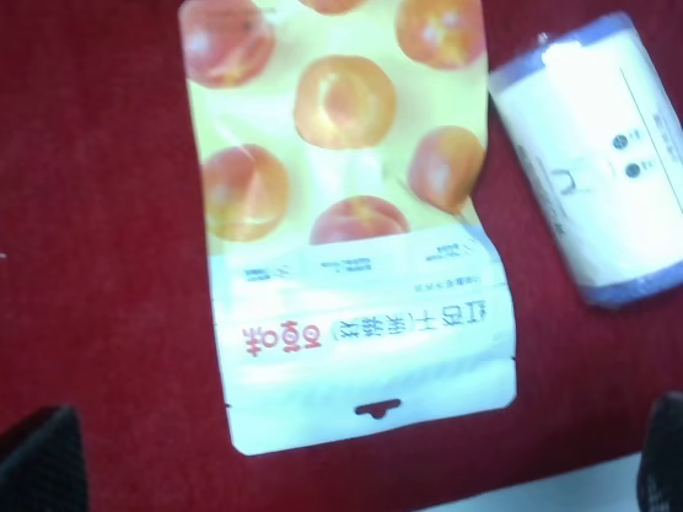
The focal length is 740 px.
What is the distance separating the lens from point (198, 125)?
0.343 m

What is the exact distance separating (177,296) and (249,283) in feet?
0.113

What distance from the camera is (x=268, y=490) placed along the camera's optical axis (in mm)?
345

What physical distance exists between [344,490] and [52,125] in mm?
214

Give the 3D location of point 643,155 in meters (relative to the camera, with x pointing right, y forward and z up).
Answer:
(0.127, 0.318, 0.042)

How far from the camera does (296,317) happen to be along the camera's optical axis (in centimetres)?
33.7

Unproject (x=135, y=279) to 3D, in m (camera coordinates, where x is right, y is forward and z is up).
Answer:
(-0.094, 0.340, -0.011)

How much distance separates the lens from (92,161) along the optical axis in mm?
338

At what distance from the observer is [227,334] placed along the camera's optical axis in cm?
33.8

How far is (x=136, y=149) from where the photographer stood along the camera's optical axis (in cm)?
34.1

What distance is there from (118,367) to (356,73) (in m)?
0.172

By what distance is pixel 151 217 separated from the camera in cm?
34.1

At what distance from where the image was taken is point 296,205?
33.8cm

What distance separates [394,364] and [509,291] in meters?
0.069

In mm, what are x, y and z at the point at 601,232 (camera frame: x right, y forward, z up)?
(114, 330, 10)

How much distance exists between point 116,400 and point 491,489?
0.181 m

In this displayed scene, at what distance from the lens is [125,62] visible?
342 millimetres

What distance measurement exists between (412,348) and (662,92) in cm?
15.5
